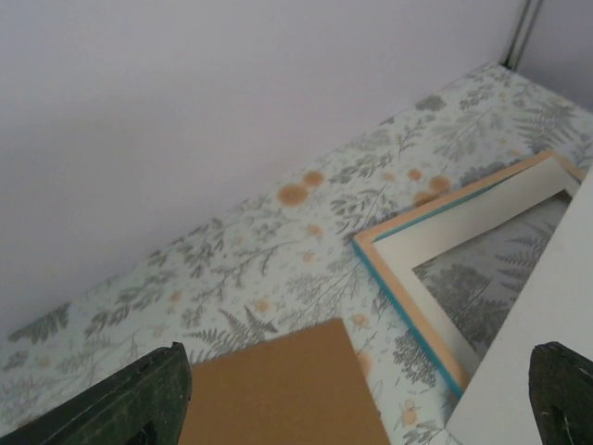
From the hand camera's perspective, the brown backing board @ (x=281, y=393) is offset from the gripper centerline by 0.235 metres down.
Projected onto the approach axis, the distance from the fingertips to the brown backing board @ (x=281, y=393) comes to 0.201 metres.
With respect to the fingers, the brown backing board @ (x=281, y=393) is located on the left.
